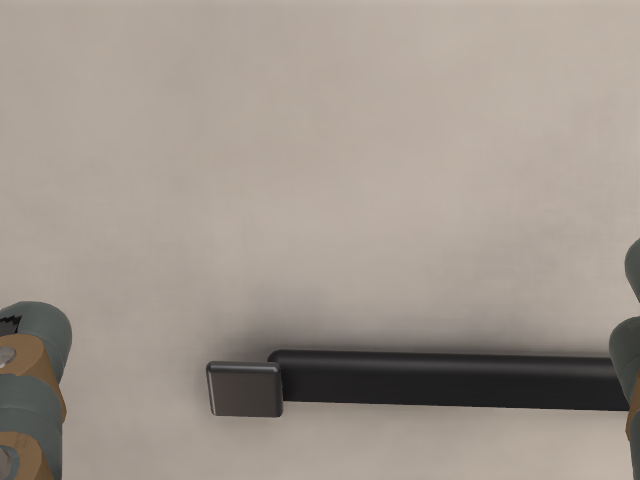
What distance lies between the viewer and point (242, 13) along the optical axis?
0.118 metres

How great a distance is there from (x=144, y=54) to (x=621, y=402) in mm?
147

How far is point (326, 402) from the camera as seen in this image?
0.157 meters

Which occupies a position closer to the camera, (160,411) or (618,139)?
(618,139)

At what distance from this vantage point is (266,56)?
121 mm

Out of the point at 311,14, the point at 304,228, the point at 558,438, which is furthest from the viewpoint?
the point at 558,438

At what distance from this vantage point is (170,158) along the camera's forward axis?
0.437 ft

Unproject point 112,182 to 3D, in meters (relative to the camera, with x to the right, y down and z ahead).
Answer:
(-0.050, -0.014, 0.137)

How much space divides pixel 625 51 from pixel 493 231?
4.7cm

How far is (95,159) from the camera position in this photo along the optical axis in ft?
0.441

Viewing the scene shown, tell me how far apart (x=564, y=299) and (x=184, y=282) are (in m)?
0.099

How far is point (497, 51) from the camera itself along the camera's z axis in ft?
0.389

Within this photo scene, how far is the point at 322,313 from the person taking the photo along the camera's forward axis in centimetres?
15.1

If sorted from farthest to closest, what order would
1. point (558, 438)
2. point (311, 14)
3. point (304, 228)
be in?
point (558, 438) > point (304, 228) > point (311, 14)

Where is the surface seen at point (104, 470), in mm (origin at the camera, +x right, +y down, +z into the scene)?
(-70, 75, 184)

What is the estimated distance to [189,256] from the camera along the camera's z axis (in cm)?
14.5

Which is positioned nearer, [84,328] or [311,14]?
[311,14]

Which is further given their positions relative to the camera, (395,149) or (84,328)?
(84,328)

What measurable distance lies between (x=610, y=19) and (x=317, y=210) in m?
0.074

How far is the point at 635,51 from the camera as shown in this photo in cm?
11.7

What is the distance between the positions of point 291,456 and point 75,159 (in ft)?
0.355

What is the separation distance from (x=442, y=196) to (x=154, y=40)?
73mm

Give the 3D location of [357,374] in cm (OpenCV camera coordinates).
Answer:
(1.0, 3.6, 15.0)
